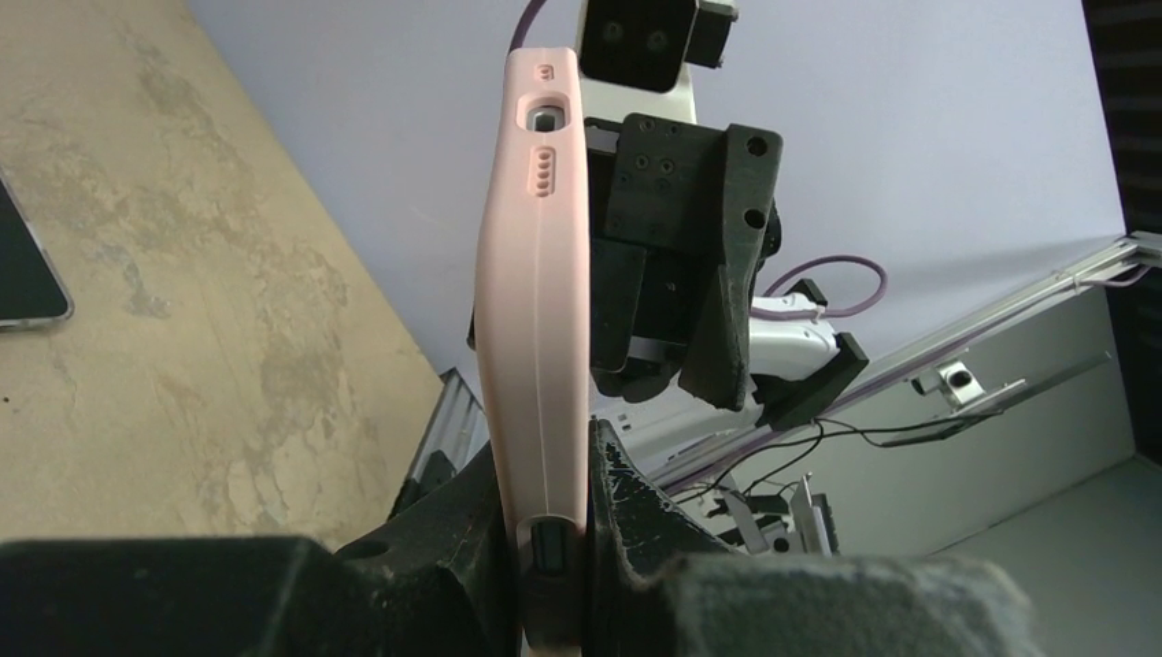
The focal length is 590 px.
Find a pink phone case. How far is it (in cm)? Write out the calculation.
Location: (535, 229)
Edges: (476, 346), (588, 346)
Size in pixels = 588 - 476 = 112 px
True size ≈ 1.3 cm
Distance from the camera = focal length × true size / size in pixels = 590 × 1.3 / 112 = 6.8 cm
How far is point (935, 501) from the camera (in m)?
2.922
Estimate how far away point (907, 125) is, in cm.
73.6
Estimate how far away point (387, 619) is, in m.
0.044
